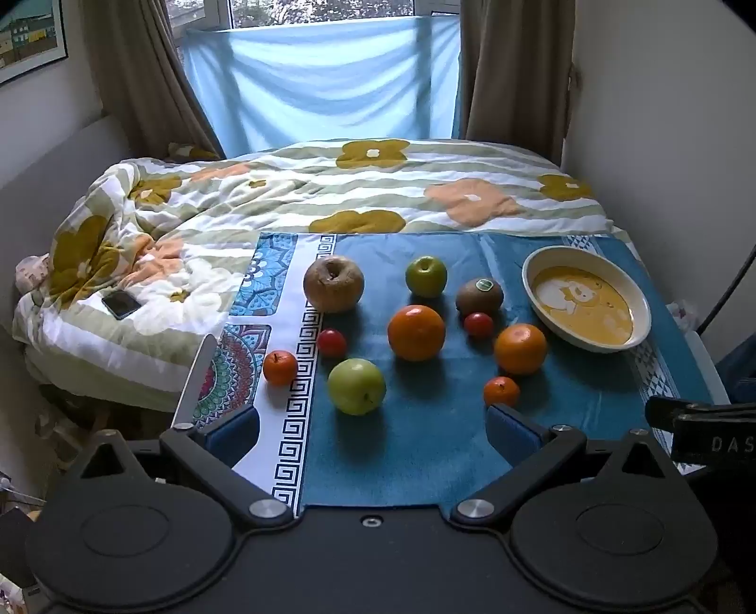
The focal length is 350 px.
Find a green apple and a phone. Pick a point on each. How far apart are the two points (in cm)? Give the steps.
Green apple: pixel (355, 380), depth ≈ 32.3 cm
Phone: pixel (119, 301), depth ≈ 76.8 cm
Offset in the image plane ≈ 67.6 cm
Depth offset = 76.8 − 32.3 = 44.5 cm
Straight-line distance = √(offset in the image plane² + depth offset²) = √(67.6² + 44.5²) = 80.9 cm
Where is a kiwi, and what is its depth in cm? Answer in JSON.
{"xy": [478, 295], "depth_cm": 41.0}
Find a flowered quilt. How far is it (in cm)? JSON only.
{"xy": [166, 233], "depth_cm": 98.5}
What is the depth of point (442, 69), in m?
1.33
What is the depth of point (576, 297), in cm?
44.2
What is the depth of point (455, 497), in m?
0.28
